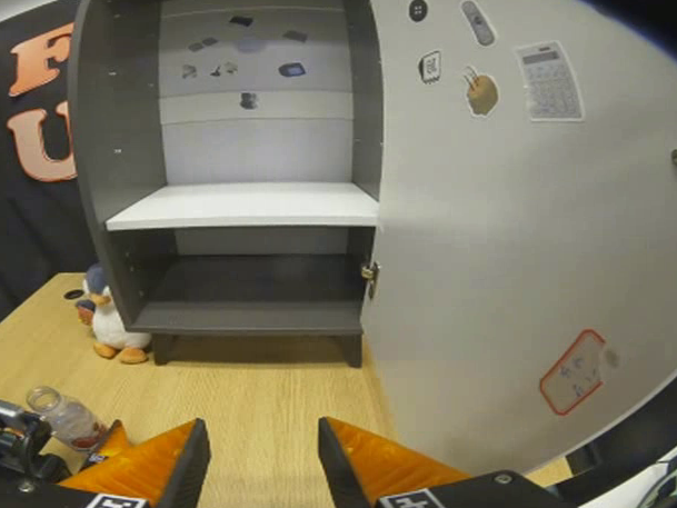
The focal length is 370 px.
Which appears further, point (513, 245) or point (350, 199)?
point (350, 199)

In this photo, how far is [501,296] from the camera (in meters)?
0.205

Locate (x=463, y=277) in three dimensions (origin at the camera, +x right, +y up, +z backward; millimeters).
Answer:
(95, -18, -255)

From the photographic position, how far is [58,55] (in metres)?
0.549

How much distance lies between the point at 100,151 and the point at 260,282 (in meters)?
0.402

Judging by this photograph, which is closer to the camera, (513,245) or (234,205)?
(513,245)

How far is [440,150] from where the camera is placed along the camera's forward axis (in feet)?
0.882

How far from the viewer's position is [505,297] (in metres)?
0.201

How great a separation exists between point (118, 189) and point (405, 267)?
438 mm

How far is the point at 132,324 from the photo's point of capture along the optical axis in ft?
1.639

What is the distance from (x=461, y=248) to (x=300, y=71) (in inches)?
21.04

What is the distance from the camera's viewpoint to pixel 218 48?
539mm

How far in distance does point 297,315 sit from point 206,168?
38.6cm

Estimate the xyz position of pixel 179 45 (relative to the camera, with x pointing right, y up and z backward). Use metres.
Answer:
(-0.268, 0.472, -0.519)

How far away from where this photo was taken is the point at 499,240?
206 millimetres

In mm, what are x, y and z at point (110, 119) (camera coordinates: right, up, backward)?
(-323, 244, -414)

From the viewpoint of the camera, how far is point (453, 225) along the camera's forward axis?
0.265 meters

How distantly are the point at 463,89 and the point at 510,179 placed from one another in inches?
3.31

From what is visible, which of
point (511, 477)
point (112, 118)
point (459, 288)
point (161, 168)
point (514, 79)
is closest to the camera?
point (511, 477)

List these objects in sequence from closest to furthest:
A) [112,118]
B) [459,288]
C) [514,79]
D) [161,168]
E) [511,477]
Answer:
1. [511,477]
2. [514,79]
3. [459,288]
4. [112,118]
5. [161,168]

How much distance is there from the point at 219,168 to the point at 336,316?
40.6 centimetres

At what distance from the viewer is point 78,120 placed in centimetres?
33.5
